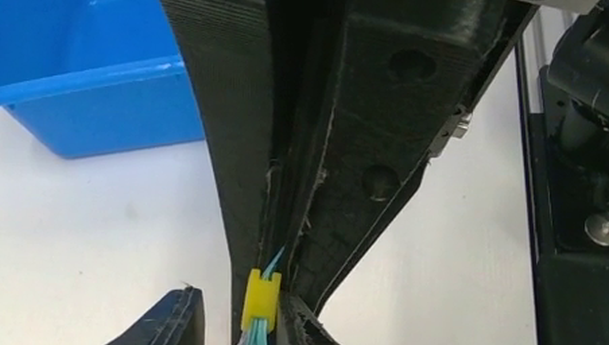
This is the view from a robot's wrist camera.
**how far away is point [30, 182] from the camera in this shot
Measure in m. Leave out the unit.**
0.570

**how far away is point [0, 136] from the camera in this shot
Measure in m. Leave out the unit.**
0.613

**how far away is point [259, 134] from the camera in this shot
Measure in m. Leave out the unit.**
0.128

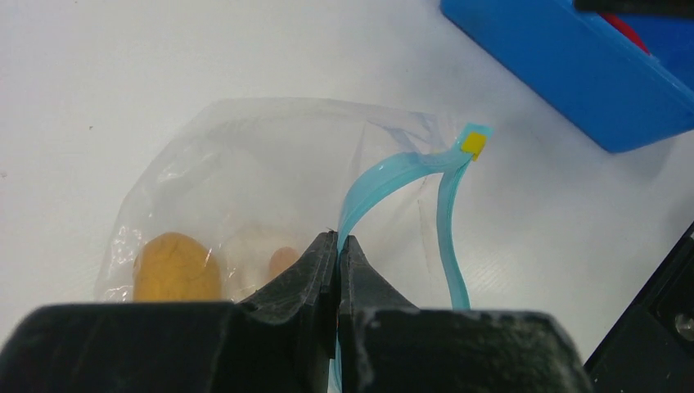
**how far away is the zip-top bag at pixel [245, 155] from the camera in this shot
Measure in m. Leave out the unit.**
0.356

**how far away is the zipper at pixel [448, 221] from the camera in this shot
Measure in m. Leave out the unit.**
0.373

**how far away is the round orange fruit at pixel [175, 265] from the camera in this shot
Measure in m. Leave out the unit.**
0.286

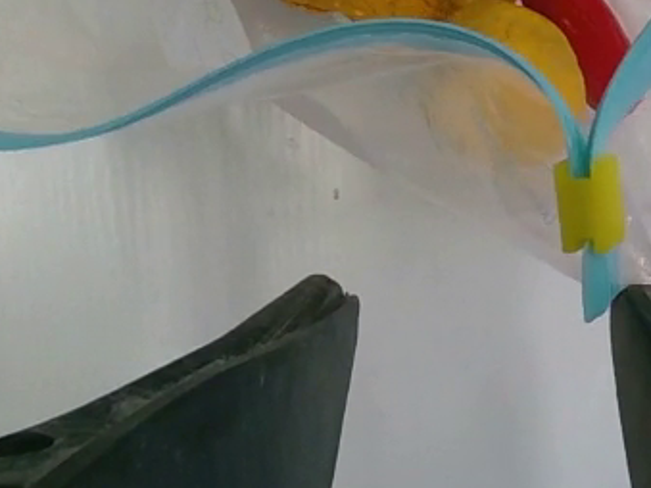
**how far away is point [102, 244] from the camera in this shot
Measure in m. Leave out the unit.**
0.325

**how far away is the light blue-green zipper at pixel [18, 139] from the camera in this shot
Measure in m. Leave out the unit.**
0.309

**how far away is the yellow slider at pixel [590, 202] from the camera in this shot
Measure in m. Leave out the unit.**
0.125

